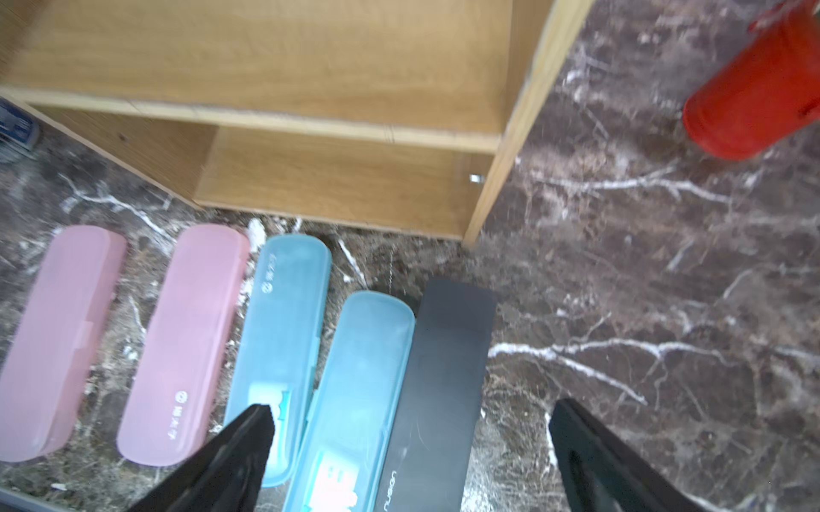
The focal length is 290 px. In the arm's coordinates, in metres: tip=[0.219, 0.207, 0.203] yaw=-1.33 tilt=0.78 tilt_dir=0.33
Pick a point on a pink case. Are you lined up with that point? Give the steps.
Pink case: pixel (163, 425)
Where the gripper would land if lowered straight down: (423, 380)
Gap right in the image ≈ -0.242 m
Gap up in the image ≈ -0.041 m
Image right, in the arm's axes = (cos(yaw), sin(yaw)) = (cos(-1.33), sin(-1.33)) = (0.238, -0.971)
Image up, in the arm's axes = (-sin(yaw), cos(yaw)) = (0.971, 0.238)
Move = gap right × image right + gap up × image up = -0.242 × (0.238, -0.971) + (-0.041) × (0.971, 0.238) = (-0.097, 0.225) m
Goal = tip + move = (0.219, 0.207) + (-0.097, 0.225) = (0.122, 0.432) m
Length of the move = √((-0.097)² + 0.225²) = 0.245 m
Lined up (within 0.02 m)? 0.245 ≥ 0.02, so no
